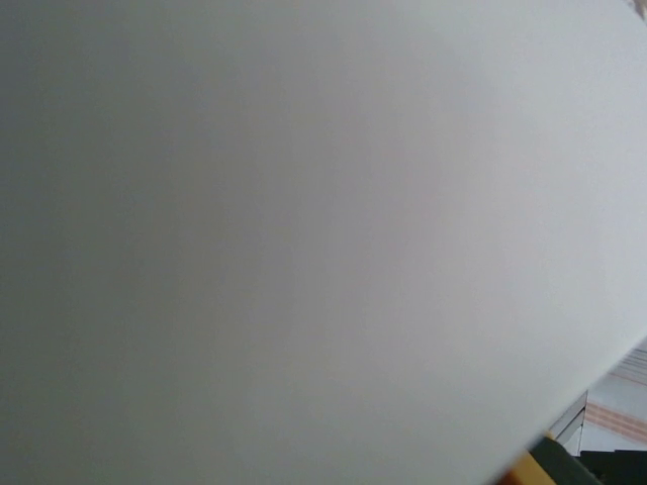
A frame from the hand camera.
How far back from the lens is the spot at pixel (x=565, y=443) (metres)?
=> Approx. 0.567 metres.
